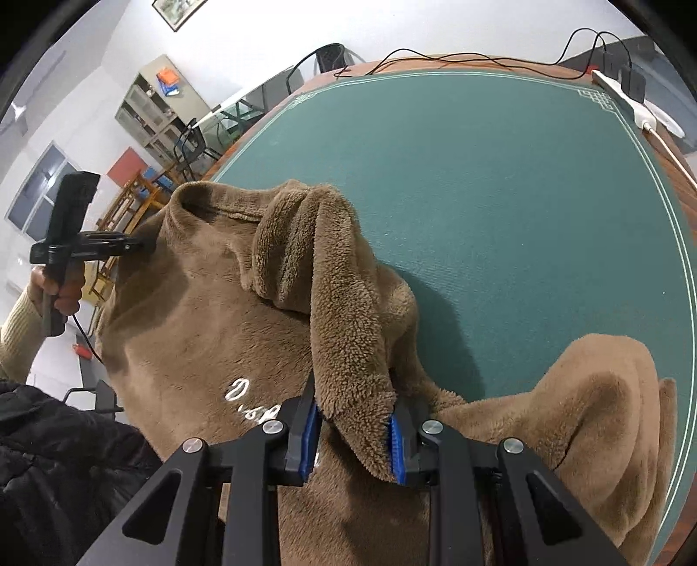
Give the pixel coordinates of the mat. Not visible? Then just say "unknown".
Answer: [522, 196]
How far does the camera sit from the surface at [398, 404]? (Unit: centimetres)
Answer: 9.0 cm.
What depth does the camera see the surface at [160, 170] at? (Unit: centimetres)
Answer: 292.1 cm.
